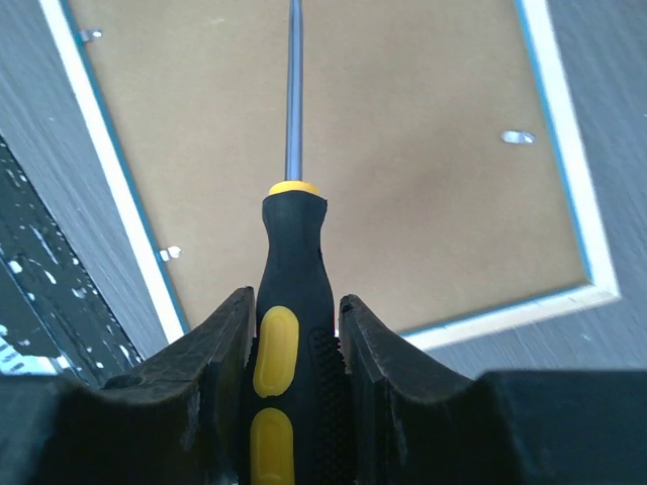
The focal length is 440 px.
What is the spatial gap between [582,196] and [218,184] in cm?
27.0

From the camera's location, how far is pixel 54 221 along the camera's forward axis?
364 millimetres

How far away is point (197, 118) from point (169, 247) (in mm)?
104

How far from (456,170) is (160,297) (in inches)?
10.02

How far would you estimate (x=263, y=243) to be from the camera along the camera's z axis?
0.34m

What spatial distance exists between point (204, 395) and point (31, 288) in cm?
38.3

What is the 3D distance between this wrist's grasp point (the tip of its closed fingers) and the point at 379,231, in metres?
0.19

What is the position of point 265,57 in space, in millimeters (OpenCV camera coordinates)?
(-43, -137, 322)

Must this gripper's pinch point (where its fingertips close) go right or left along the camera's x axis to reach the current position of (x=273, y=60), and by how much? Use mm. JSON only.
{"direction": "left", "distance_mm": 28}

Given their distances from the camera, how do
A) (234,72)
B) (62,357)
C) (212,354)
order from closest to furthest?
(212,354) < (234,72) < (62,357)

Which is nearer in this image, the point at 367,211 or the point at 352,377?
the point at 352,377

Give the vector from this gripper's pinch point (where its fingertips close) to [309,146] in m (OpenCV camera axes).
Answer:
(-0.001, -0.092, 0.179)

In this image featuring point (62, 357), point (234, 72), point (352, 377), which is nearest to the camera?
point (352, 377)

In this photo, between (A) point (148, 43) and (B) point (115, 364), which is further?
(B) point (115, 364)

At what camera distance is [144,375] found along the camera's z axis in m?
0.08

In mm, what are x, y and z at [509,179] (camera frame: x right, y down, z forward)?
(135, -46, 325)

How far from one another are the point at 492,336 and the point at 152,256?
0.915ft

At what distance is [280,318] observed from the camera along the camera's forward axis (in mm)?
113

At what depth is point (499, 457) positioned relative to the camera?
0.04 meters

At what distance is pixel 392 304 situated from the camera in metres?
0.34

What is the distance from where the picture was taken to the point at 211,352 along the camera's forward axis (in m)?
0.09

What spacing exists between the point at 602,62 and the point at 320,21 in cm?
19.8

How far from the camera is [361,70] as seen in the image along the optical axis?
31.9 cm

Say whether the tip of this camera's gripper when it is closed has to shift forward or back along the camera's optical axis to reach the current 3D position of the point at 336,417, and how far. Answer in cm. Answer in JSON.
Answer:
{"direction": "back", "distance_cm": 4.7}

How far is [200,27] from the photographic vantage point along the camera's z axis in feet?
1.06

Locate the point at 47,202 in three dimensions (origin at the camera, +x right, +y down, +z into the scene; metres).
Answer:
(-0.236, -0.034, 0.361)

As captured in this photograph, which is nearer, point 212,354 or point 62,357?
point 212,354
